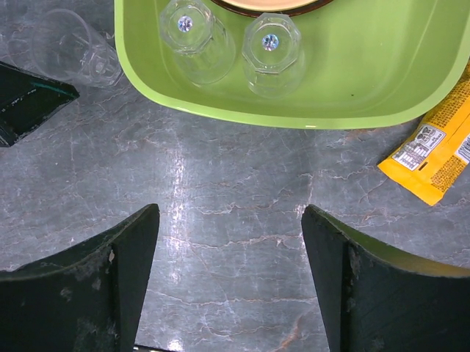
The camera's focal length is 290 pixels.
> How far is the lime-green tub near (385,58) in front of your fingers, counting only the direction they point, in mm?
around 183 millimeters
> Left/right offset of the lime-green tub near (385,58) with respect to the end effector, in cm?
right by 15.3 centimeters
